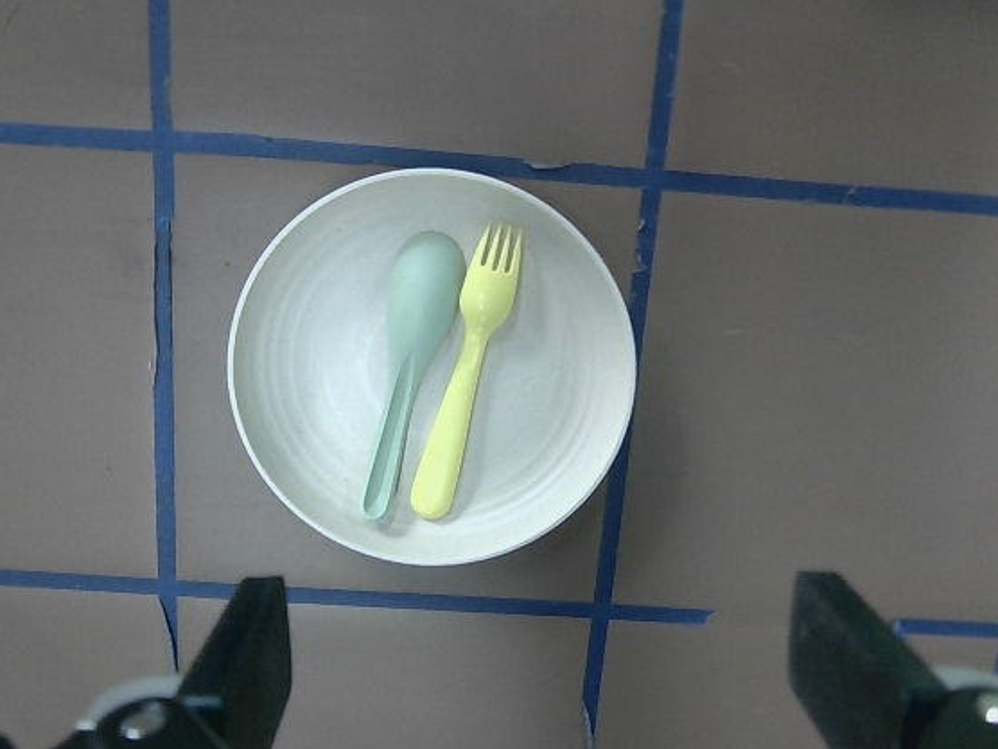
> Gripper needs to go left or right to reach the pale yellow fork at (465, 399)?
left
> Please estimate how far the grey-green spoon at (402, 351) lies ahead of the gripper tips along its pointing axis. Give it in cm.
26.0 centimetres
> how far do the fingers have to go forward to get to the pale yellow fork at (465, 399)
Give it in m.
0.264 metres
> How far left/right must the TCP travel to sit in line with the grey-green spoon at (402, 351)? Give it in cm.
left: 5.4 centimetres
